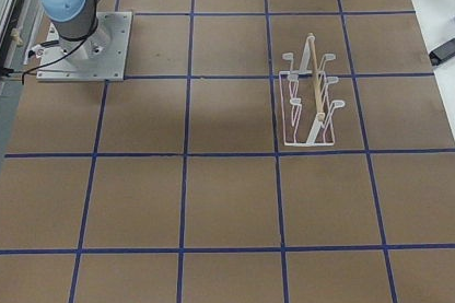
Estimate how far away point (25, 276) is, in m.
0.918
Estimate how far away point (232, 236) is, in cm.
95.9
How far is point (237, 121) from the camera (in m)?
1.110
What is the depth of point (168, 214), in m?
0.985
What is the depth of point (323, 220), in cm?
97.6
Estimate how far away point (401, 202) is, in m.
0.995
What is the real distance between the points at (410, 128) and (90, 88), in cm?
90.0
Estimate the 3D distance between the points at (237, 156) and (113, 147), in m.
0.333
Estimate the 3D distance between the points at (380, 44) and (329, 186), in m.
0.485
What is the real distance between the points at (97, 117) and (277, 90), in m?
0.507
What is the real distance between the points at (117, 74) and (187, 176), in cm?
37.6
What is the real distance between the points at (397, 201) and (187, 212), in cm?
51.8
